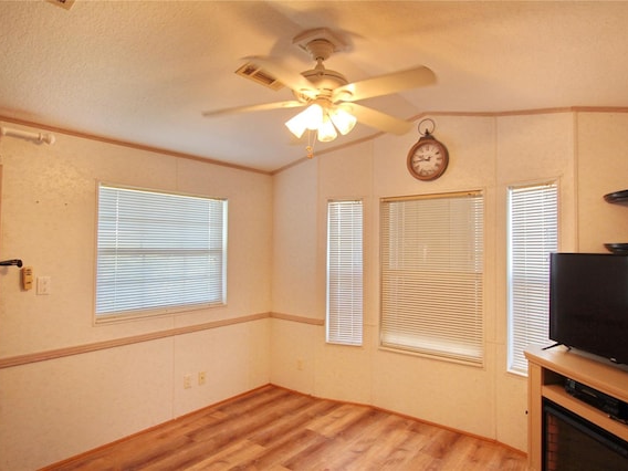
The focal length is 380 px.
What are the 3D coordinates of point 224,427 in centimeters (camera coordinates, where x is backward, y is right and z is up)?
(-331, -77, -166)

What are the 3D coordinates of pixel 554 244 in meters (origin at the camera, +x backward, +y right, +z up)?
(-2.66, 1.72, -0.07)

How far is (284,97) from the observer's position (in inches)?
108

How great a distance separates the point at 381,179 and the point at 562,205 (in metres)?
1.50

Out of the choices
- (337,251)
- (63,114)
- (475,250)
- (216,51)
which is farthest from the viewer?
(337,251)

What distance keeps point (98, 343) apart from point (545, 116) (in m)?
3.74

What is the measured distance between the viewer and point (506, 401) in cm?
287

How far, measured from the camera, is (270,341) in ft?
14.2

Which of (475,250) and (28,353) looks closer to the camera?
(28,353)

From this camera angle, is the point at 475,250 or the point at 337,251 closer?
the point at 475,250

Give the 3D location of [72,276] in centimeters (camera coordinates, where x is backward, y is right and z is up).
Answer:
(-284, -177, -30)

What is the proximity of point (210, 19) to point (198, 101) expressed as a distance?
87 centimetres

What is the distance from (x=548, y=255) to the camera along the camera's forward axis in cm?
268

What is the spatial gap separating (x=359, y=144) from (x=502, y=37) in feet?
6.50

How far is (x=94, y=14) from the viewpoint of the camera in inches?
68.8

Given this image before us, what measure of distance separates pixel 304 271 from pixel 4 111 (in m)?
2.70

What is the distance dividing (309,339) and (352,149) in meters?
2.00

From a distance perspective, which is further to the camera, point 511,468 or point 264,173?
point 264,173

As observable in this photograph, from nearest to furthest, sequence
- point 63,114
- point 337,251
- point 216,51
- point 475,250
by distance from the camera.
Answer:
point 216,51 → point 63,114 → point 475,250 → point 337,251

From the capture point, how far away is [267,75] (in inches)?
93.7

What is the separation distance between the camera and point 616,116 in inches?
97.0

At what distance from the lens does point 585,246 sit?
8.23 feet

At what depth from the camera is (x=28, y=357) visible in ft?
8.58
